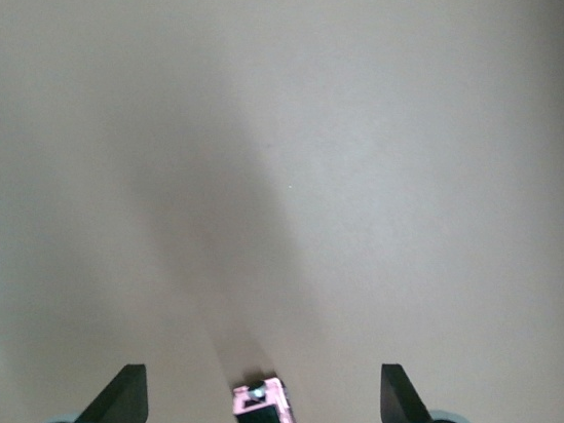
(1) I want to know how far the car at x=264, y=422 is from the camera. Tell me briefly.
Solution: 374 mm from the camera.
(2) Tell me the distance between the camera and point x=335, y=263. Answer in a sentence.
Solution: The depth is 411 mm.
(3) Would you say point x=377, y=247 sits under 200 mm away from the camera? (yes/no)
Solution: no
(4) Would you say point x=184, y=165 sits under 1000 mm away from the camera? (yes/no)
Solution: yes
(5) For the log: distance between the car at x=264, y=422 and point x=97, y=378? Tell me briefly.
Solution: ~194 mm
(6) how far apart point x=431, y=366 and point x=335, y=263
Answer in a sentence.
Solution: I get 156 mm.
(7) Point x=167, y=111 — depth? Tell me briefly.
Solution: Depth: 397 mm.
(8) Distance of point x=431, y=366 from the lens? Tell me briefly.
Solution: Looks like 420 mm.
